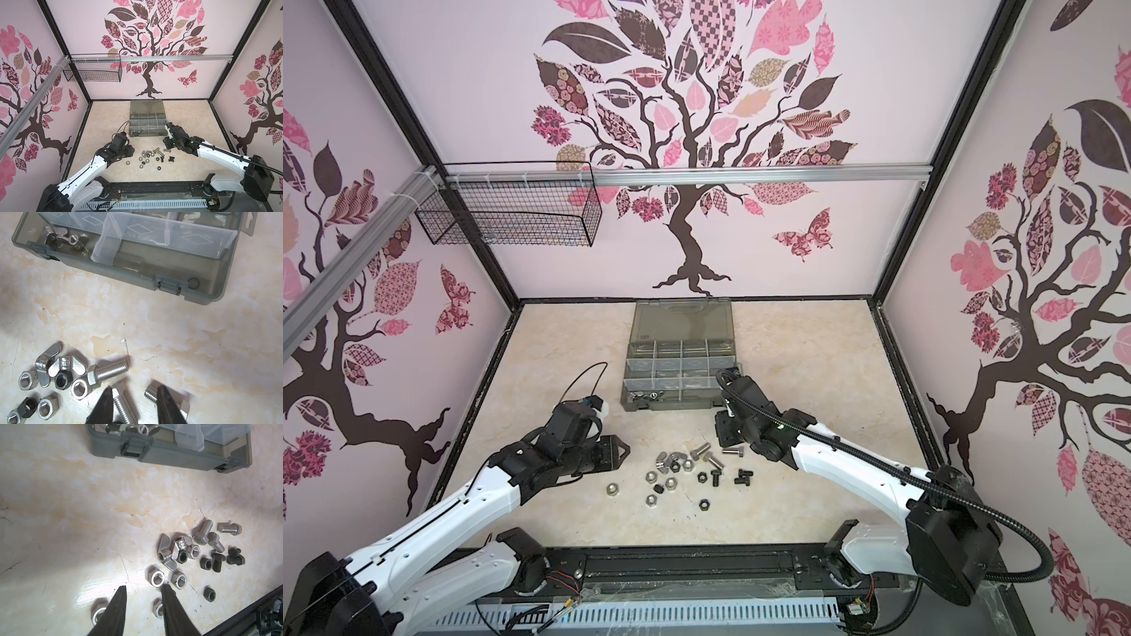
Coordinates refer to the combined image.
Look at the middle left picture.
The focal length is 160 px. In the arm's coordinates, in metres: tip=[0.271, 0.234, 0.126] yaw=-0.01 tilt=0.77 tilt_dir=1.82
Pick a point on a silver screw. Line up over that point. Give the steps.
Silver screw: pixel (125, 411)
Where the gripper would land: (155, 372)
Error right in the image ≈ -0.036 m
Error up in the image ≈ -0.039 m
Image right, in the arm's axes = (cos(yaw), sin(yaw)) = (cos(-0.01), sin(-0.01)) = (1.000, -0.010)
Image up, in the arm's axes = (-sin(yaw), cos(yaw)) = (0.010, 1.000)
Move = error right × image right + error up × image up = -0.036 × (1.000, -0.010) + (-0.039) × (0.010, 1.000) = (-0.036, -0.039) m
Target = tip + move = (0.271, 0.234) + (-0.036, -0.039) = (0.235, 0.195) m
Distance to move = √((-0.036)² + (-0.039)²) = 0.053 m
Already lined up (within 0.02 m)? 0.053 ≥ 0.02, so no
